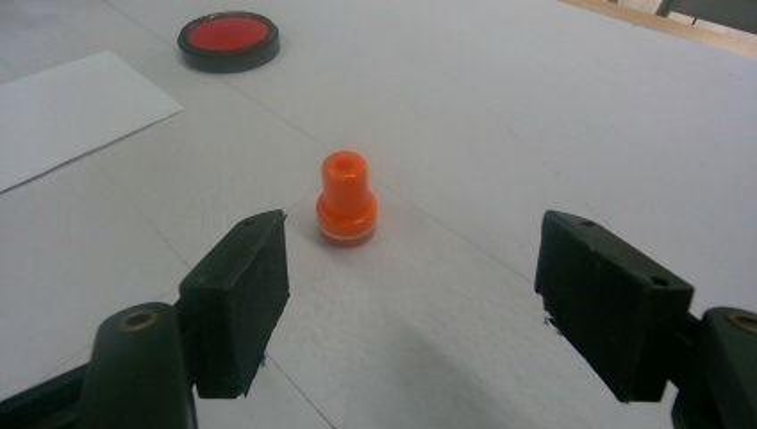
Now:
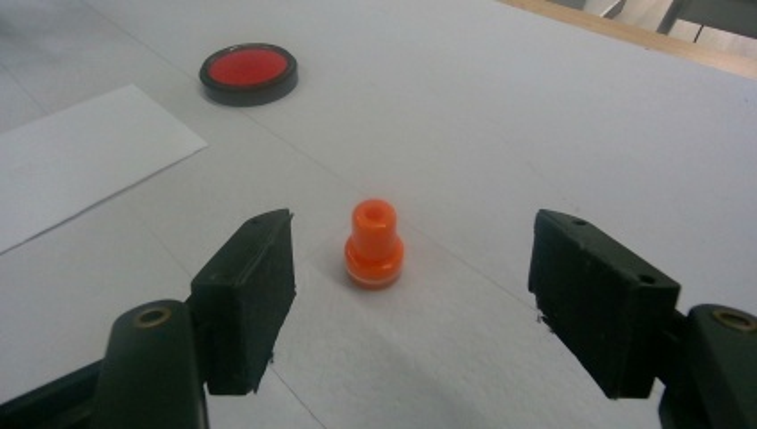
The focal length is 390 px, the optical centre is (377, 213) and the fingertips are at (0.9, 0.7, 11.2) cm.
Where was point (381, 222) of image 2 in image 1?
[351, 173]
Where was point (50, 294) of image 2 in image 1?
[13, 249]
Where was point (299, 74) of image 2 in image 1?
[280, 42]
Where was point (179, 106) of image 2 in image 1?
[156, 71]
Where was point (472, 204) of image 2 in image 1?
[451, 168]
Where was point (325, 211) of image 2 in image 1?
[301, 173]
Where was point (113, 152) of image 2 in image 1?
[85, 115]
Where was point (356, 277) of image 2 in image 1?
[327, 234]
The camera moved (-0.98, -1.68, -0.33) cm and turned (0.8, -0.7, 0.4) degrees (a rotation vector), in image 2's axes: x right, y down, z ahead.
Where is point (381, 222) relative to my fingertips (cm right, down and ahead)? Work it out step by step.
Same point in image 1: (351, 173)
Lens distortion: small
Corrected for the turn = (351, 173) rotated by (-0.8, 0.7, -0.4) degrees = (356, 179)
Disparity in y = 179 - 222 = -43 px
Pixels from centre = 179 - 213 = -34 px
Depth = (focal length * move down - pixels from centre * move ahead) / disparity = (390 * (-1.68) - (-34) * (-0.33)) / (-43) = (-655.2 - 11.22) / (-43) = -666.42 / (-43) = 15.5 cm
Right of the camera = (x - centre x) * depth / focal length = (381 - 377) * 15.5 / 390 = 0.2 cm
Down from the camera = (y - centre y) * depth / focal length = (222 - 213) * 15.5 / 390 = 0.4 cm
Offset = (right, down, depth) - fingertips = (0.2, 0.4, 15.5) - (0.9, 0.7, 11.2) = (-0.7, -0.3, 4.3) cm
Is that point where the fingertips would close? no
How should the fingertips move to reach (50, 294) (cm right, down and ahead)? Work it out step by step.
Same point in image 1: (13, 249)
Lens distortion: small
Corrected for the turn = (13, 249) rotated by (-0.8, 0.7, -0.4) degrees = (22, 257)
Disparity in y = 257 - 294 = -37 px
Pixels from centre = 257 - 213 = 44 px
Depth = (focal length * move down - pixels from centre * move ahead) / disparity = (390 * (-1.68) - 44 * (-0.33)) / (-37) = (-655.2 - (-14.52)) / (-37) = -640.68 / (-37) = 17.3 cm
Right of the camera ~ -14.7 cm
Down from the camera ~ 3.6 cm
Offset = (right, down, depth) - fingertips = (-14.7, 3.6, 17.3) - (0.9, 0.7, 11.2) = (-15.6, 2.9, 6.1) cm
Is that point where the fingertips would close? no
